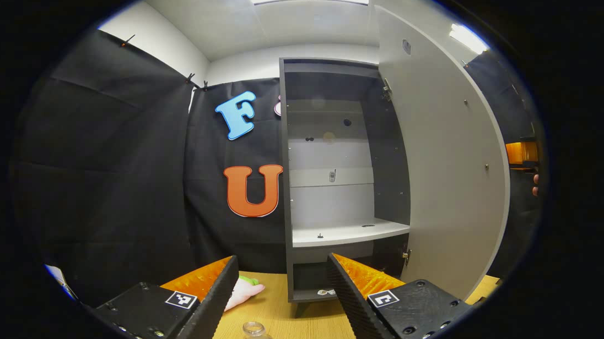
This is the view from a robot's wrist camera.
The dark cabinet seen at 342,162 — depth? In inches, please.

~27.2 in

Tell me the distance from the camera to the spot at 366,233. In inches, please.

~15.9 in

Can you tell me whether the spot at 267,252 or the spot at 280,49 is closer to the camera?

the spot at 267,252

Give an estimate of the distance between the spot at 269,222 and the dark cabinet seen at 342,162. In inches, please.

~17.7 in

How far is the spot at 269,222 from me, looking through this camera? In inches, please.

~30.4 in

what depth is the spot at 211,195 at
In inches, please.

~31.5 in

